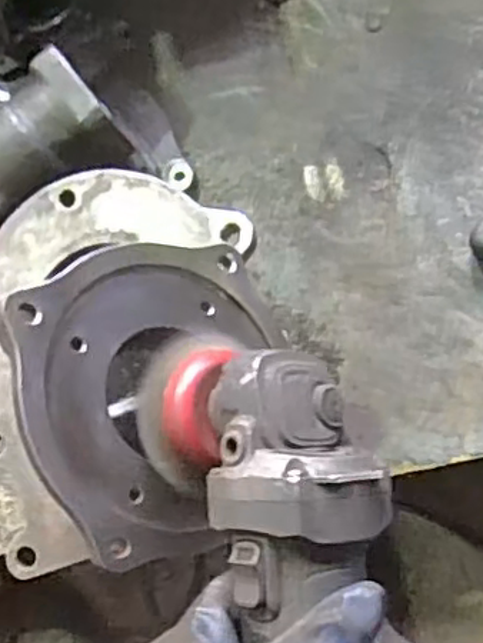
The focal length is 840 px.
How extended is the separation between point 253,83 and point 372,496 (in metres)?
0.442

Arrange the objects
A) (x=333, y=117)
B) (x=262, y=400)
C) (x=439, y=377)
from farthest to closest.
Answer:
(x=333, y=117) → (x=439, y=377) → (x=262, y=400)

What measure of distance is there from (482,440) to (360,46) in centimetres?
32.4

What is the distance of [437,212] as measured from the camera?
0.648 m

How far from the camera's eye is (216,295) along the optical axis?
458mm

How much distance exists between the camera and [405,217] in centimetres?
65.2

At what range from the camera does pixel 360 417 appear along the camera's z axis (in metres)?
0.619

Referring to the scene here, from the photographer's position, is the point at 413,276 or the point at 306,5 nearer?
the point at 413,276

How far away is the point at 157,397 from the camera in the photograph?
40.3cm

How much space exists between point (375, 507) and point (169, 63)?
1.578ft

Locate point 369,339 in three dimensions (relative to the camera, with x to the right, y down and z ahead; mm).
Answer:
(97, 15, 633)

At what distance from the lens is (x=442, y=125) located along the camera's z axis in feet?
2.171

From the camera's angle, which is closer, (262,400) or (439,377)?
(262,400)

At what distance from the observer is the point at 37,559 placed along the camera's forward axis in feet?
1.642

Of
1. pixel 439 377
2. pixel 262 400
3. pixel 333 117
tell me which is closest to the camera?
pixel 262 400

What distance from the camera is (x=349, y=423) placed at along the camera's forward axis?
2.032 feet

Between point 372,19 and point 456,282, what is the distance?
22.1 centimetres

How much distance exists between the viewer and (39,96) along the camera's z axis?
624 mm

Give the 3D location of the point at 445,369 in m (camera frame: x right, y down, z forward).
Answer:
(0.153, 0.037, 0.618)

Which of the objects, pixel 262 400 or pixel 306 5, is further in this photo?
pixel 306 5

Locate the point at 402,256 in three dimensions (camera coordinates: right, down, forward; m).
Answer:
(0.123, -0.047, 0.644)

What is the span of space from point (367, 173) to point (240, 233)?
0.193 metres

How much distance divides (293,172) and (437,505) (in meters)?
0.329
